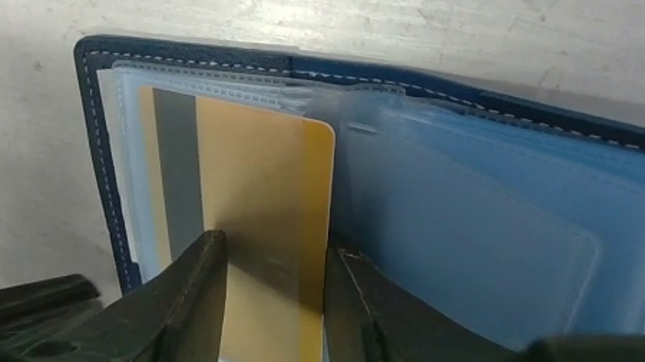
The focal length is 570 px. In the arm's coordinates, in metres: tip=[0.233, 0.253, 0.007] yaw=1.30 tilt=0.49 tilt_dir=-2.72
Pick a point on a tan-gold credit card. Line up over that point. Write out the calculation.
Tan-gold credit card: pixel (241, 170)
Going straight down, the gripper lands at: (274, 243)
Gap right in the image ≈ -0.006 m
Gap up in the image ≈ 0.023 m
Image right, in the arm's axes = (cos(yaw), sin(yaw)) = (cos(1.30), sin(1.30)) = (0.267, 0.964)
Image up, in the arm's axes = (-sin(yaw), cos(yaw)) = (-0.964, 0.267)
Move = gap right × image right + gap up × image up = -0.006 × (0.267, 0.964) + 0.023 × (-0.964, 0.267) = (-0.024, 0.000) m
New position = tip + move = (0.233, 0.253) + (-0.024, 0.000) = (0.209, 0.253) m
Distance to move = √((-0.024)² + 0.000²) = 0.024 m
Lined up to begin with (within 0.02 m)? 0.024 ≥ 0.02, so no
